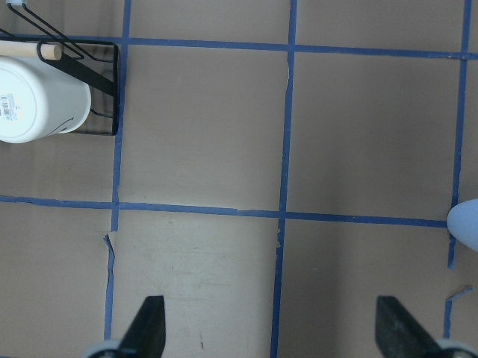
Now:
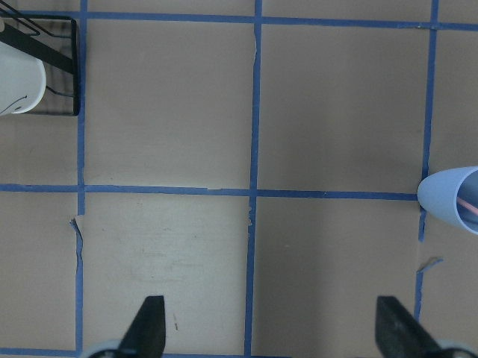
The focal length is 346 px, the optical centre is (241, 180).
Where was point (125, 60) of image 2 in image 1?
[162, 84]
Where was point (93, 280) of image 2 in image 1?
[123, 296]
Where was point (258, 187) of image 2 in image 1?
[287, 209]
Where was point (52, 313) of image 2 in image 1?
[81, 327]
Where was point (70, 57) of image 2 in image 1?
[111, 79]
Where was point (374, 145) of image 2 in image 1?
[404, 172]
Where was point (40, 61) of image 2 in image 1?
[87, 85]
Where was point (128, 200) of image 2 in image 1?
[159, 218]
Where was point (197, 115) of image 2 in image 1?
[230, 138]
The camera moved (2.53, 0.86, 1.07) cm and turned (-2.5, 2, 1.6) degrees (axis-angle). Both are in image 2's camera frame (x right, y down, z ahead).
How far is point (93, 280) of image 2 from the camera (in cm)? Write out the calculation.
Match in image 1: (123, 296)
Lens distortion: small
Without the rotation = (123, 296) rotated by (2.5, -2, -1.6) degrees = (114, 284)
Disparity in x = 114 - 93 = 21 px
Pixels from centre = 114 - 241 = -127 px
Depth = (focal length * move right - pixels from centre * move ahead) / disparity = (346 * 2.53 - (-127) * 1.07) / 21 = (875.38 - (-135.89)) / 21 = 1011.27 / 21 = 48.2 cm
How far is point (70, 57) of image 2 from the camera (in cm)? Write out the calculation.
Match in image 1: (111, 79)
Lens distortion: small
Without the rotation = (111, 79) rotated by (2.5, -2, -1.6) degrees = (92, 65)
Disparity in x = 92 - 70 = 22 px
Pixels from centre = 92 - 241 = -149 px
Depth = (focal length * move right - pixels from centre * move ahead) / disparity = (346 * 2.53 - (-149) * 1.07) / 22 = (875.38 - (-159.43)) / 22 = 1034.81 / 22 = 47.0 cm
